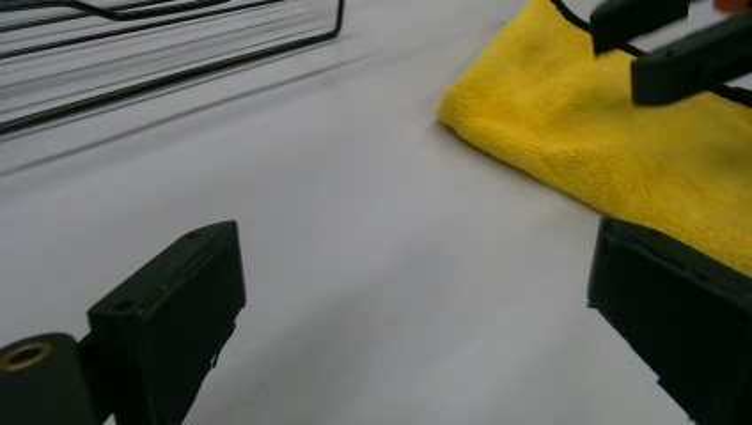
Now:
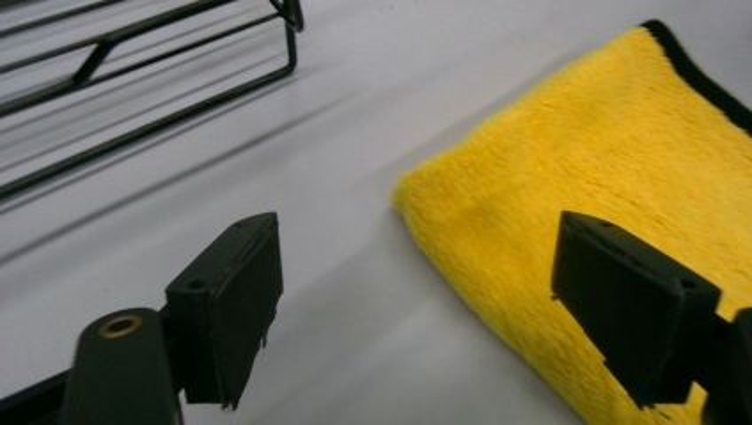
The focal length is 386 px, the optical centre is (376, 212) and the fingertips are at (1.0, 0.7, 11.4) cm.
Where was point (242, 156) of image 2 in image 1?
[306, 81]
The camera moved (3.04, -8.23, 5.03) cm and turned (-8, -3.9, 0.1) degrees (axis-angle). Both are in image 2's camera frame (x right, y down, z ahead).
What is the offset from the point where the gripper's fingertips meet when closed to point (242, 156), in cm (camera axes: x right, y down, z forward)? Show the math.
Same point in image 1: (306, 81)
Lens distortion: small
Corrected for the turn = (306, 81) rotated by (8, 3.9, -0.1) degrees = (329, 19)
Parallax in y = 19 - 156 = -137 px
Pixels from centre = 19 - 212 = -193 px
Depth = (focal length · move down - pixels from centre · move ahead) / parallax = (386 · (-8.23) - (-193) · 5.03) / (-137) = (-3176.78 - (-970.79)) / (-137) = -2205.99 / (-137) = 16.1 cm
Right of the camera = (x - centre x) · depth / focal length = (242 - 376) · 16.1 / 386 = -5.6 cm
Down from the camera = (y - centre y) · depth / focal length = (156 - 212) · 16.1 / 386 = -2.3 cm
From the fingertips = (right, down, depth) - fingertips = (-5.6, -2.3, 16.1) - (1.0, 0.7, 11.4) = (-6.6, -3.0, 4.7) cm
Is that point where the fingertips would close? no
